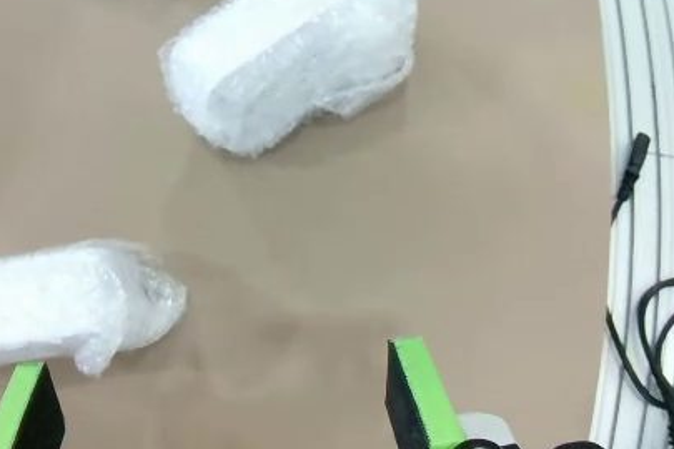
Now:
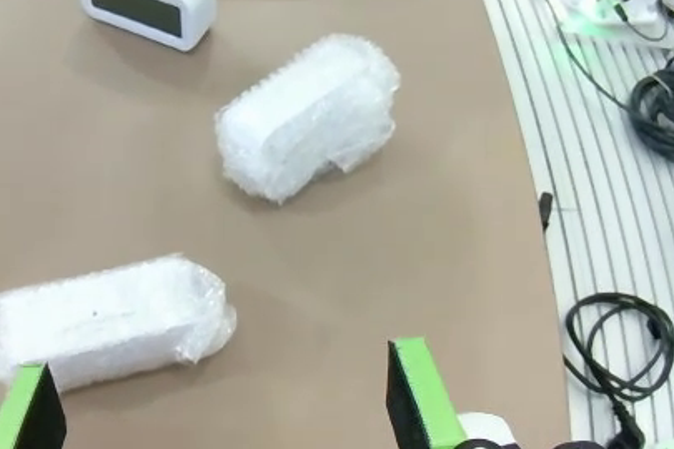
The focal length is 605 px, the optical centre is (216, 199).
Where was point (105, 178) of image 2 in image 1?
[66, 111]
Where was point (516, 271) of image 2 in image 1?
[562, 272]
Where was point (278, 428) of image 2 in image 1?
[219, 434]
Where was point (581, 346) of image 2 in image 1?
[648, 343]
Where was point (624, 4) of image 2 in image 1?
out of view
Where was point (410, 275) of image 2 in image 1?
[415, 262]
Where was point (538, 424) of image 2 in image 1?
out of view
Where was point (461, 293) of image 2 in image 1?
[480, 295]
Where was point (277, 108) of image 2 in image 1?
[233, 45]
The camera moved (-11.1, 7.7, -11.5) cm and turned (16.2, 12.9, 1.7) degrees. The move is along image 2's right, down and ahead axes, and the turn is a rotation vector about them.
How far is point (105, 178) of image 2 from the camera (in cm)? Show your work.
In image 1: (66, 111)
Lens distortion: small
Without the rotation = (66, 111) rotated by (-16.2, -12.9, -1.7) degrees = (-91, 291)
Parallax in x = -91 - 105 = -196 px
Pixels from centre = -91 - 216 = -307 px
Depth = (focal length * move right - pixels from centre * move ahead) / parallax = (605 * (-11.1) - (-307) * (-11.5)) / (-196) = (-6715.5 - 3530.5) / (-196) = -10246 / (-196) = 52.3 cm
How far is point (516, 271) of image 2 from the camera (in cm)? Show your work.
In image 1: (562, 272)
Lens distortion: too large to triangulate
Estimated depth ~ 46.4 cm
